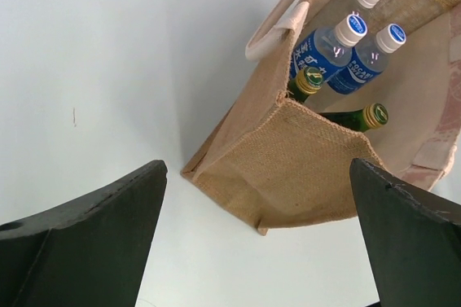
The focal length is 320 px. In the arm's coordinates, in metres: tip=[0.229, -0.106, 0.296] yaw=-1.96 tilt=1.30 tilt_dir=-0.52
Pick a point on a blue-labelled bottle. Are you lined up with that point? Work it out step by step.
Blue-labelled bottle: at (326, 50)
Going straight down, the gripper lands at: (163, 223)
Offset right in the picture: about 0.146 m
Offset up in the picture: about 0.190 m
Picture right, in the arm's axes = (cos(yaw), sin(yaw)) = (cos(-1.96), sin(-1.96)) = (-0.379, -0.925)
Picture up, in the arm's axes = (-sin(yaw), cos(yaw)) = (0.925, -0.379)
Move = offset right * picture right + offset up * picture up = 0.146 * (-0.379, -0.925) + 0.190 * (0.925, -0.379) = (0.120, -0.207) m
New position = tip + move = (0.229, -0.106) + (0.120, -0.207) = (0.349, -0.313) m
Distance to move = sqrt(0.120^2 + (-0.207)^2) = 0.239 m
Lined up (within 0.02 m)? 0.239 >= 0.02, so no
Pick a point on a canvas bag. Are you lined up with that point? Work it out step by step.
Canvas bag: at (273, 162)
Going straight down, the gripper lands at: (163, 223)
Offset right in the picture: about 0.073 m
Offset up in the picture: about 0.043 m
Picture right, in the arm's axes = (cos(yaw), sin(yaw)) = (cos(-1.96), sin(-1.96)) = (-0.379, -0.925)
Picture up, in the arm's axes = (-sin(yaw), cos(yaw)) = (0.925, -0.379)
Move = offset right * picture right + offset up * picture up = 0.073 * (-0.379, -0.925) + 0.043 * (0.925, -0.379) = (0.012, -0.084) m
New position = tip + move = (0.229, -0.106) + (0.012, -0.084) = (0.241, -0.190) m
Distance to move = sqrt(0.012^2 + (-0.084)^2) = 0.085 m
Lined up (within 0.02 m)? 0.085 >= 0.02, so no
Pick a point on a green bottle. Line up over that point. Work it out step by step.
Green bottle: at (308, 81)
Going straight down, the gripper lands at: (163, 223)
Offset right in the picture: about 0.106 m
Offset up in the picture: about 0.129 m
Picture right, in the arm's axes = (cos(yaw), sin(yaw)) = (cos(-1.96), sin(-1.96)) = (-0.379, -0.925)
Picture up, in the arm's axes = (-sin(yaw), cos(yaw)) = (0.925, -0.379)
Move = offset right * picture right + offset up * picture up = 0.106 * (-0.379, -0.925) + 0.129 * (0.925, -0.379) = (0.079, -0.147) m
New position = tip + move = (0.229, -0.106) + (0.079, -0.147) = (0.308, -0.253) m
Distance to move = sqrt(0.079^2 + (-0.147)^2) = 0.167 m
Lined up before moving (within 0.02 m)? 0.167 >= 0.02, so no
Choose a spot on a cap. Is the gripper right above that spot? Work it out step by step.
Cap: at (351, 29)
Going straight down, the gripper lands at: (163, 223)
Offset right in the picture: about 0.155 m
Offset up in the picture: about 0.194 m
Picture right, in the arm's axes = (cos(yaw), sin(yaw)) = (cos(-1.96), sin(-1.96)) = (-0.379, -0.925)
Picture up, in the arm's axes = (-sin(yaw), cos(yaw)) = (0.925, -0.379)
Move = offset right * picture right + offset up * picture up = 0.155 * (-0.379, -0.925) + 0.194 * (0.925, -0.379) = (0.121, -0.217) m
New position = tip + move = (0.229, -0.106) + (0.121, -0.217) = (0.350, -0.323) m
Distance to move = sqrt(0.121^2 + (-0.217)^2) = 0.248 m
Lined up (within 0.02 m)? 0.248 >= 0.02, so no
